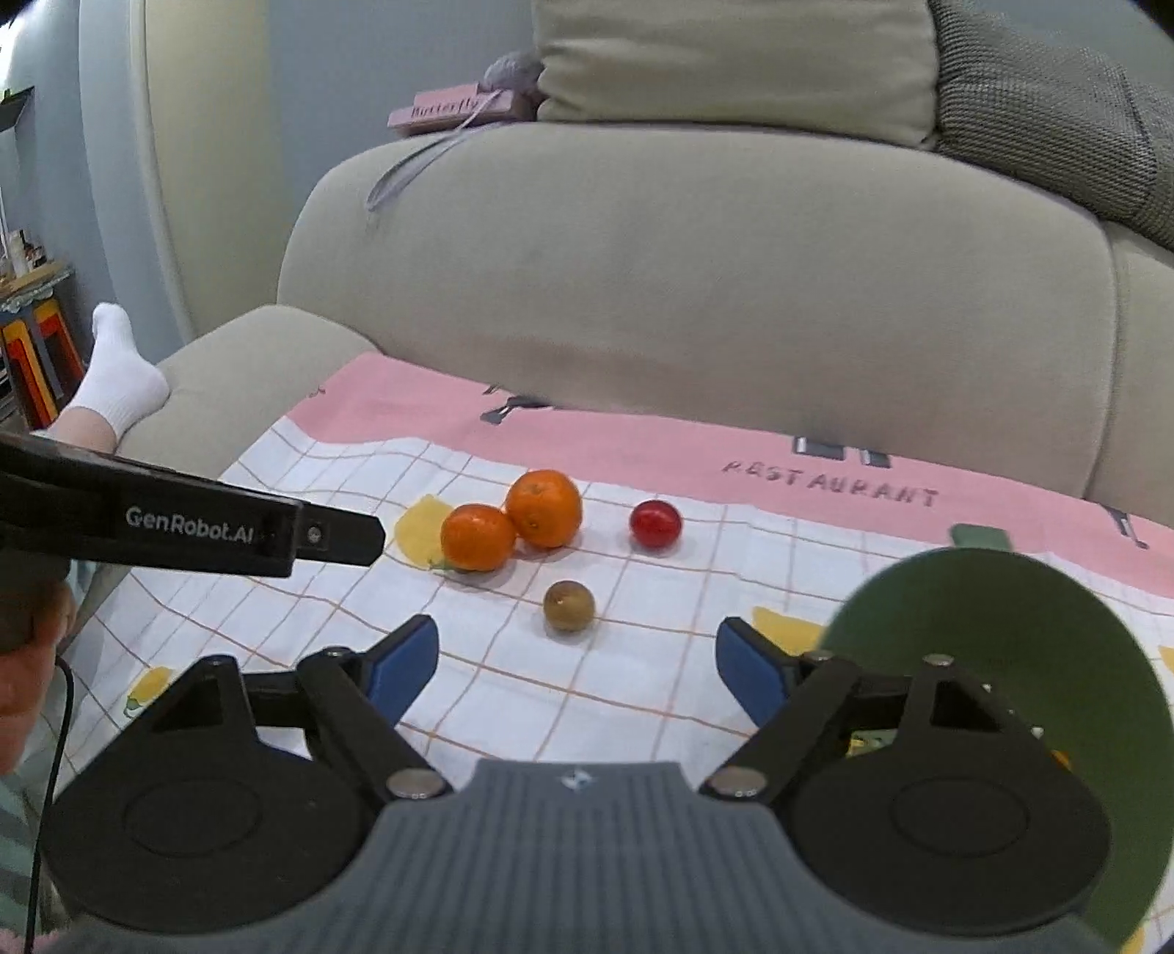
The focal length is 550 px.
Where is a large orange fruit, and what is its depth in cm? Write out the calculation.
Location: (544, 505)
Endpoints: (509, 490), (579, 525)
Size in pixels = sqrt((579 - 509)**2 + (525 - 490)**2) = 78 px
Real size ~ 4.6 cm
Depth = focal length * real size / size in pixels = 550 * 4.6 / 78 = 32.4 cm
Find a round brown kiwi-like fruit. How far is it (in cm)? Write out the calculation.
Location: (569, 604)
Endpoints: (543, 606), (595, 606)
Size in pixels = 595 - 543 = 52 px
Real size ~ 2.6 cm
Depth = focal length * real size / size in pixels = 550 * 2.6 / 52 = 27.5 cm
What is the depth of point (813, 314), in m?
0.407
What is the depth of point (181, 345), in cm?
153.9
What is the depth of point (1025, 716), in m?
0.194
